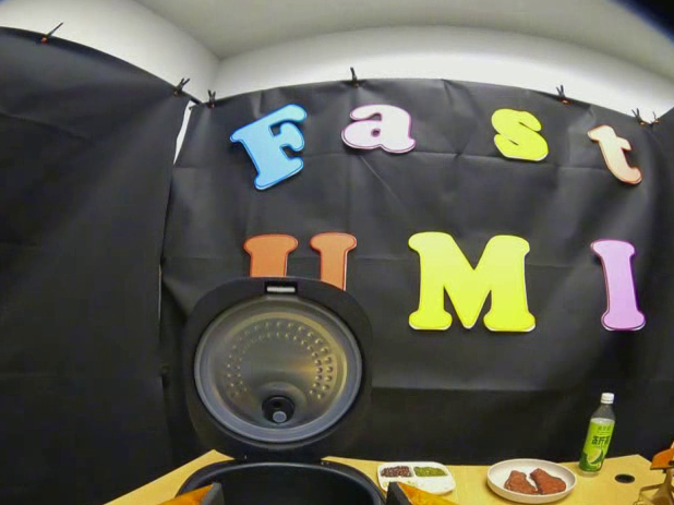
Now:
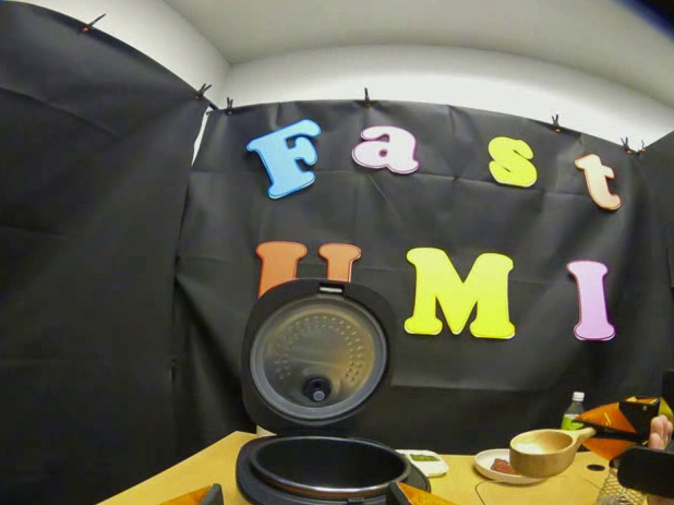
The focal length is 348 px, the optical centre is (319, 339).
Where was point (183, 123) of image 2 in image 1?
[163, 120]
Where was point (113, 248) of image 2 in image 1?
[93, 254]
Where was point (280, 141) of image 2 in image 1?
[265, 129]
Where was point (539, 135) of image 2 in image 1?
[545, 106]
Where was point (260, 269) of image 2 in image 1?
[248, 266]
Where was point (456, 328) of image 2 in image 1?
[468, 322]
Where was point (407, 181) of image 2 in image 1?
[404, 161]
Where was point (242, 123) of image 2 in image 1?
[225, 115]
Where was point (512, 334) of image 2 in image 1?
[531, 326]
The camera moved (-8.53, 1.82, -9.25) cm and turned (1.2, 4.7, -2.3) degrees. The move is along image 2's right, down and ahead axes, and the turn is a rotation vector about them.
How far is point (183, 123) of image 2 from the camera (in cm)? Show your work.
In image 1: (163, 120)
Lens distortion: too large to triangulate
Estimated depth ≈ 92.7 cm
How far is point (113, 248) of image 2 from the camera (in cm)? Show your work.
In image 1: (93, 254)
Lens distortion: too large to triangulate
Estimated depth ≈ 80.0 cm
